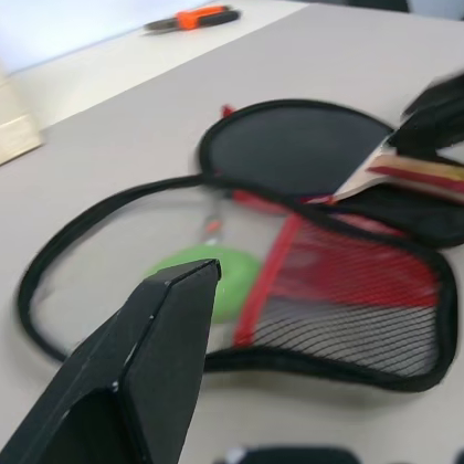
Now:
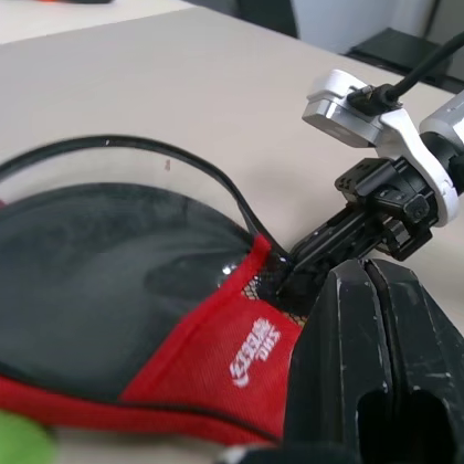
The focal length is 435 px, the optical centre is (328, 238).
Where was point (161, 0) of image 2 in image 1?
[281, 5]
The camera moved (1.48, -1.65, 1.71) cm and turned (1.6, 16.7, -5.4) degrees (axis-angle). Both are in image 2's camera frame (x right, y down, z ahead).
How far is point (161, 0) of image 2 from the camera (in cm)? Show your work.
Match in image 1: (281, 5)
Lens distortion: too large to triangulate
Estimated depth ≈ 75.7 cm
